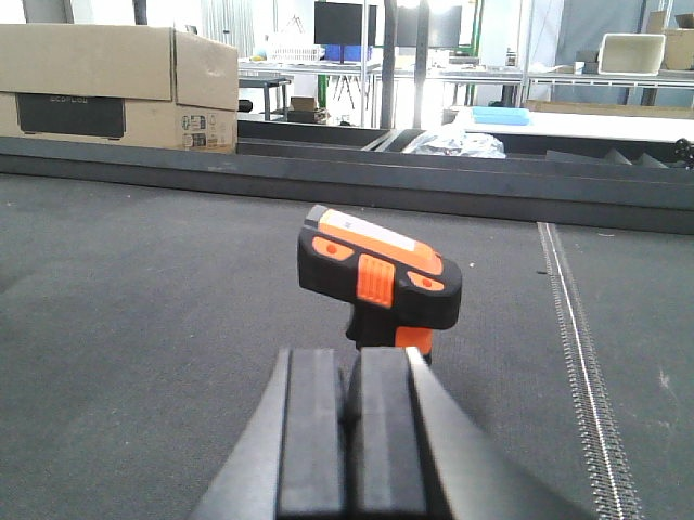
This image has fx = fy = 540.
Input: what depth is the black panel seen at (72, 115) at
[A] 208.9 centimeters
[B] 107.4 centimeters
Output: [B]
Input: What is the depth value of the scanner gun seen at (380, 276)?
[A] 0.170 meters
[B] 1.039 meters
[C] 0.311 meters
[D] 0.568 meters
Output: [C]
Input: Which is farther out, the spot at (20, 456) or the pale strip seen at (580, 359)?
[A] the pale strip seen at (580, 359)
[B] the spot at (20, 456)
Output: [A]
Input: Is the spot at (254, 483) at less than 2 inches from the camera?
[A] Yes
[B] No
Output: [B]
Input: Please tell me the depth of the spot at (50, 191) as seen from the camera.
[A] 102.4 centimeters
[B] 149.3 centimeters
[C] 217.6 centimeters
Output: [A]
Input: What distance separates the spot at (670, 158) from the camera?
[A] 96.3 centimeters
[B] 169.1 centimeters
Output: [B]
